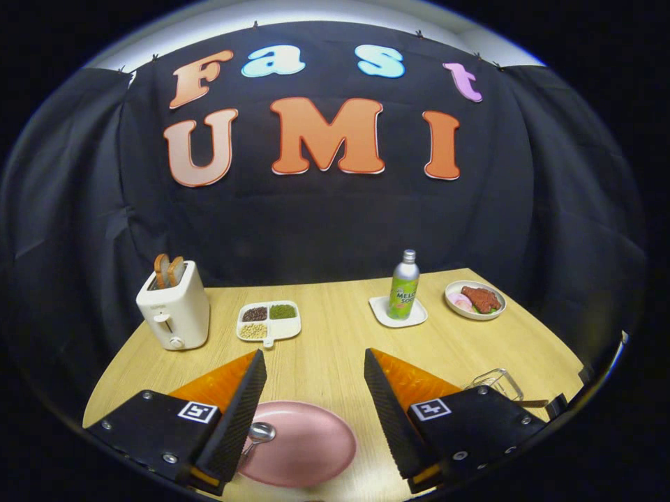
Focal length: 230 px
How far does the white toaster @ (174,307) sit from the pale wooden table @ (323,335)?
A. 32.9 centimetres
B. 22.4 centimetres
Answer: A. 32.9 centimetres
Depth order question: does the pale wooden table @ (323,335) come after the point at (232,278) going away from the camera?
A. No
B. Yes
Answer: A. No
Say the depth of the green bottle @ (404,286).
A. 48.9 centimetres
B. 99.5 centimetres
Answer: A. 48.9 centimetres
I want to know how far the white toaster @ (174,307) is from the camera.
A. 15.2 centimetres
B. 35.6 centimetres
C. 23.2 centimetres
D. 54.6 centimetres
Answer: B. 35.6 centimetres
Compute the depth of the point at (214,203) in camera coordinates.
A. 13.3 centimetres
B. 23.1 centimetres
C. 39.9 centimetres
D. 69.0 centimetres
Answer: D. 69.0 centimetres
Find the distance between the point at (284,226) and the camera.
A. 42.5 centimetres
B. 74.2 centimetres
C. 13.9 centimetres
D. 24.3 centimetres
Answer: B. 74.2 centimetres
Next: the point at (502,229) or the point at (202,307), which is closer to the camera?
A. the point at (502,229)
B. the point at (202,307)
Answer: B. the point at (202,307)
